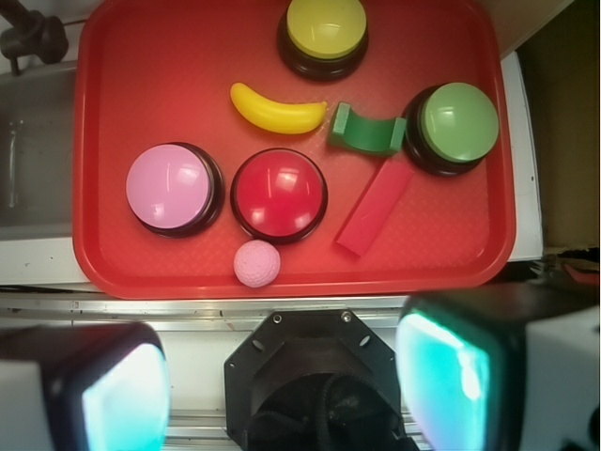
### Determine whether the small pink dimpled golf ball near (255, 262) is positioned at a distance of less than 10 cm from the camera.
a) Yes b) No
b) No

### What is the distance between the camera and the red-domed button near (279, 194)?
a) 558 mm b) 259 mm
b) 259 mm

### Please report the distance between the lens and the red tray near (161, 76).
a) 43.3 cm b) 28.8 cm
b) 28.8 cm

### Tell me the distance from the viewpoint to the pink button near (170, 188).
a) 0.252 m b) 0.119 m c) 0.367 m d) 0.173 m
a) 0.252 m

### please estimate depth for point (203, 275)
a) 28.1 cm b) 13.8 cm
a) 28.1 cm

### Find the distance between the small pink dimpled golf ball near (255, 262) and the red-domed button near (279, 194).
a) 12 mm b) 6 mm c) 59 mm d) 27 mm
c) 59 mm

